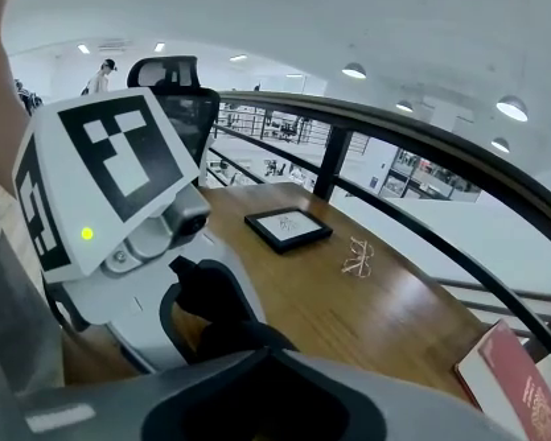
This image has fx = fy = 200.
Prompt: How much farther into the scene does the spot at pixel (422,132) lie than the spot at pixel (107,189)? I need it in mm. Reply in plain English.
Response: Roughly 312 mm farther from the camera.

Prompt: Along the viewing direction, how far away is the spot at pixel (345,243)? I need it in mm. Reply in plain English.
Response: About 407 mm.

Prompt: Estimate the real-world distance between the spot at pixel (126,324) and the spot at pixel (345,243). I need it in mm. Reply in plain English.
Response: Best guess: 396 mm.

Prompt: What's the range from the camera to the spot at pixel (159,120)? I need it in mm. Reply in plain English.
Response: Approximately 117 mm.

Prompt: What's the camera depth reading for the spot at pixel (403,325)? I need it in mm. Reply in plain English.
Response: I'd say 245 mm.

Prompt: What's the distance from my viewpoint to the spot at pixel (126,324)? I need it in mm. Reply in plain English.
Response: It's roughly 91 mm from the lens.

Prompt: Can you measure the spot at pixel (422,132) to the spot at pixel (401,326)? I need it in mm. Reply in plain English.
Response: Best guess: 421 mm.

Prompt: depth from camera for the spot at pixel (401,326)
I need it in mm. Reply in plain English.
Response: Looks like 241 mm.

